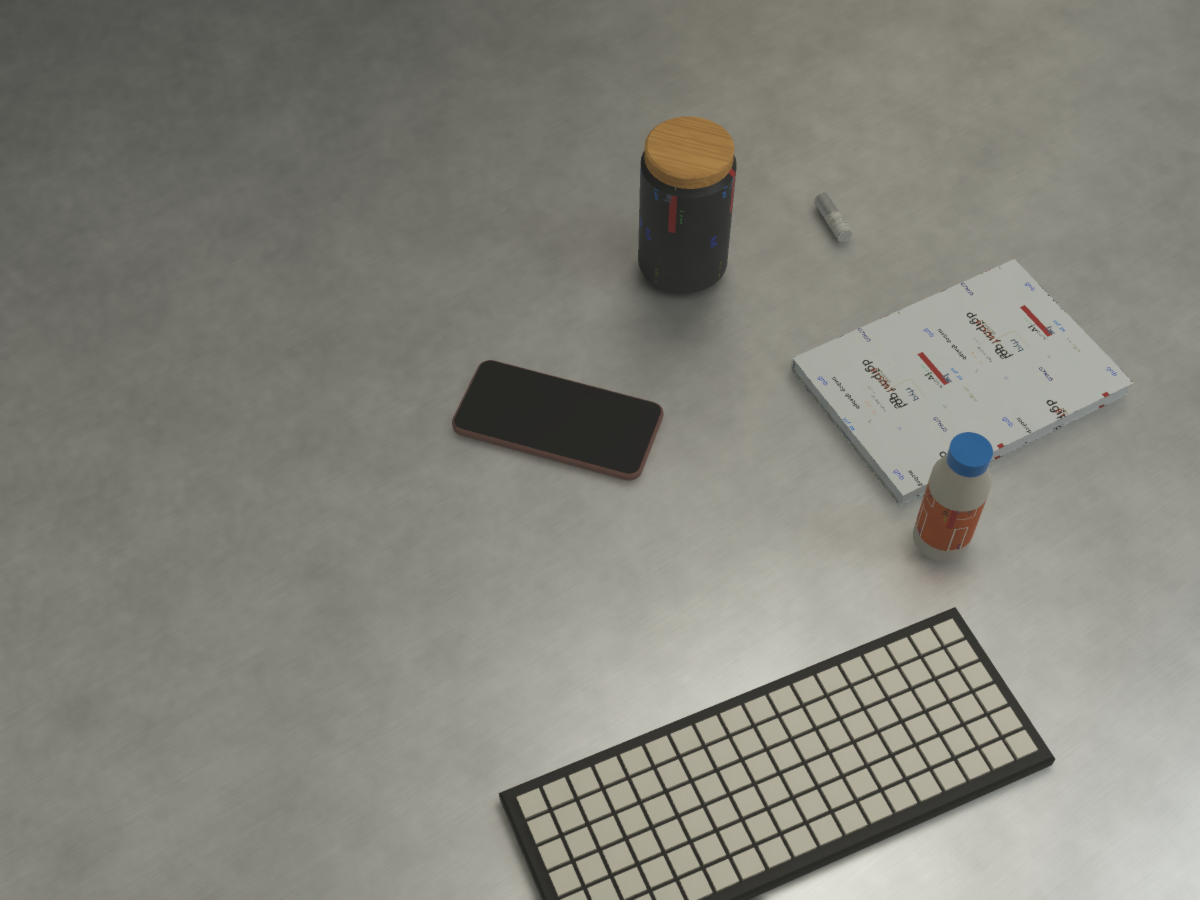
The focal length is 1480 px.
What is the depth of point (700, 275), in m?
1.253
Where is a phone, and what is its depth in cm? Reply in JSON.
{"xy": [558, 419], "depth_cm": 118.7}
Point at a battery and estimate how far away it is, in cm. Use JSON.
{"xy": [833, 217], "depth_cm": 130.9}
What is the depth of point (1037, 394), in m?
1.191
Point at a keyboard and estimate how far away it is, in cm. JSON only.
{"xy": [781, 775], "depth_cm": 100.4}
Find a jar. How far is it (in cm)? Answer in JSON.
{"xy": [686, 204], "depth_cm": 118.2}
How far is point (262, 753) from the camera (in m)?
1.030
